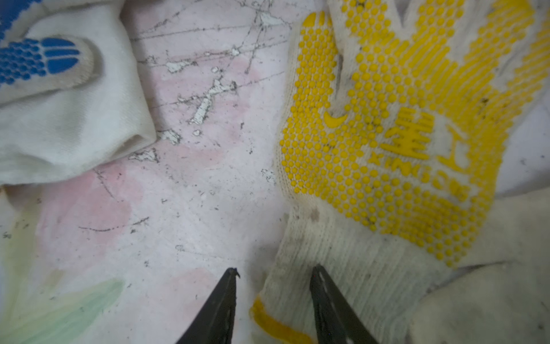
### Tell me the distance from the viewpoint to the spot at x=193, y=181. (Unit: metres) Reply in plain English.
From the lens, the spot at x=193, y=181 is about 0.119m away.

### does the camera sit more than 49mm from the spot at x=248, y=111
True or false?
true

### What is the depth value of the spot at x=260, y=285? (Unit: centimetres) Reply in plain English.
The spot at x=260, y=285 sits 10.9cm from the camera.

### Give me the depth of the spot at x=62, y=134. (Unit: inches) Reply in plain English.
Relative to the camera, the spot at x=62, y=134 sits at a depth of 4.2in.

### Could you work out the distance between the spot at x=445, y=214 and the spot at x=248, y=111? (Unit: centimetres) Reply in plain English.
The real-world distance between the spot at x=445, y=214 and the spot at x=248, y=111 is approximately 11.3cm.

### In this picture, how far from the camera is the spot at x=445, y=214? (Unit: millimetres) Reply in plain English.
Seen from the camera, the spot at x=445, y=214 lies at a depth of 86mm.

